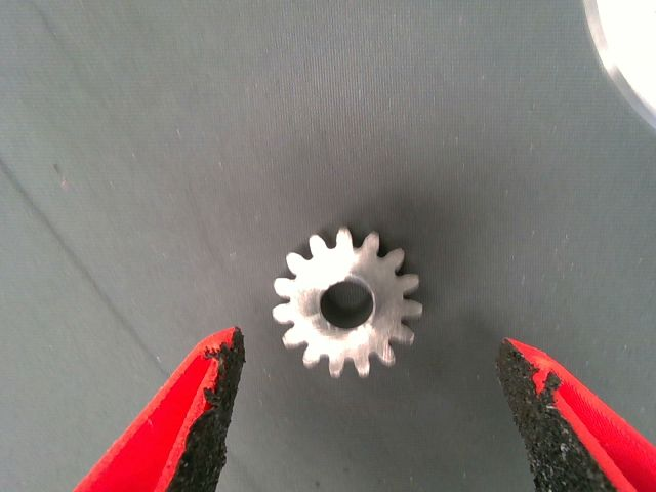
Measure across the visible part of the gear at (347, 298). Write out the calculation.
Actual size ≈ 4.3 cm
Endpoints: (347, 229), (347, 359)
Size in pixels = 359 − 229 = 130 px
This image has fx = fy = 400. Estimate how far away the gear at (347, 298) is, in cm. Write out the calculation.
Depth = focal length × actual size / size in pixels = 400 × 4.3 / 130 = 13.2 cm
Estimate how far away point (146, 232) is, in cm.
13.4
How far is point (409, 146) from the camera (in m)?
0.128
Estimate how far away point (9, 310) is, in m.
0.139
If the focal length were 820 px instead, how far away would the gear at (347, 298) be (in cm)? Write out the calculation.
Depth = focal length × actual size / size in pixels = 820 × 4.3 / 130 = 27.1 cm
